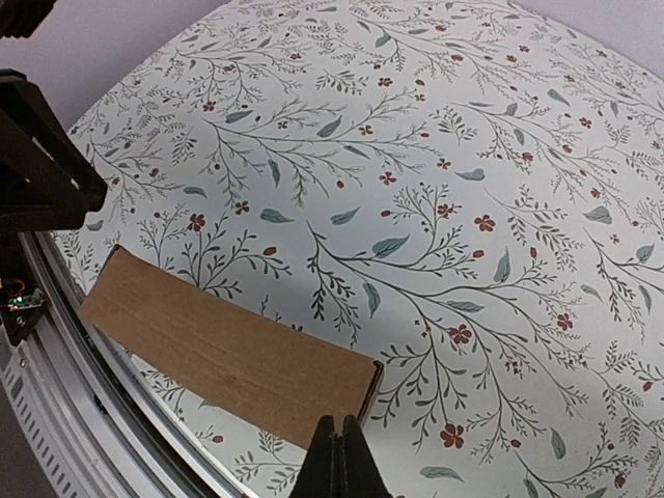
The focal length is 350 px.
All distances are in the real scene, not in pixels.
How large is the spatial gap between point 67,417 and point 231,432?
0.579 ft

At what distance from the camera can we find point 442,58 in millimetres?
374

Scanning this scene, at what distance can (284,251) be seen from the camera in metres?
0.29

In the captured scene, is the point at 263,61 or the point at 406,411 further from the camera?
the point at 263,61

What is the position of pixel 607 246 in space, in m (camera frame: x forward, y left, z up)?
(0.250, -0.244, 0.000)

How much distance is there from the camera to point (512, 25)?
15.81 inches

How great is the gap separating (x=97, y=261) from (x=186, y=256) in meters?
0.11

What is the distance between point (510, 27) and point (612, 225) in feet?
1.08

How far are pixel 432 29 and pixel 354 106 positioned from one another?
0.632 feet

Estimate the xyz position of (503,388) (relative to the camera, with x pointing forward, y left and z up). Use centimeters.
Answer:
(21.9, -12.2, -10.1)

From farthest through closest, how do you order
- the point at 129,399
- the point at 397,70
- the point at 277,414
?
the point at 397,70
the point at 129,399
the point at 277,414

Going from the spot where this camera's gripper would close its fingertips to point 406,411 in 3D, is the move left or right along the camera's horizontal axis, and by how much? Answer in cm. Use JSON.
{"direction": "right", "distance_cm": 4.9}

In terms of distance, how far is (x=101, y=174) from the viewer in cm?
36.6

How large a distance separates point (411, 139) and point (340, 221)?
11.0 centimetres

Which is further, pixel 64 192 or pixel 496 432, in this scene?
pixel 496 432

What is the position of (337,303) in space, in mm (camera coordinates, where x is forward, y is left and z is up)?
(264, -3, -42)

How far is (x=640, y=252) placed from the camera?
9.53 inches

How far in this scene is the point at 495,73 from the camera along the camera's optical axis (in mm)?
355

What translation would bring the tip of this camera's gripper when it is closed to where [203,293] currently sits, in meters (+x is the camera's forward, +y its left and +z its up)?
(0.087, 0.070, 0.028)

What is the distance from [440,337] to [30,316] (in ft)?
1.33

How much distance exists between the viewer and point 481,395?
0.22m

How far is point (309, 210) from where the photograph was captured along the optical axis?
302 mm

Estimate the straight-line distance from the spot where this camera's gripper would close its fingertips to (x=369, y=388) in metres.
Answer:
0.06

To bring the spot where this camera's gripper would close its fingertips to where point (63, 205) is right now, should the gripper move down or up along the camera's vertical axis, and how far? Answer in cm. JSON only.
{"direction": "up", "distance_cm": 6.9}

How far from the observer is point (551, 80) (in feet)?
1.13

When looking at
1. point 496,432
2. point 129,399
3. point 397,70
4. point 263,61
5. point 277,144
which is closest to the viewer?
point 496,432

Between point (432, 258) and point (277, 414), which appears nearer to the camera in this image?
point (277, 414)
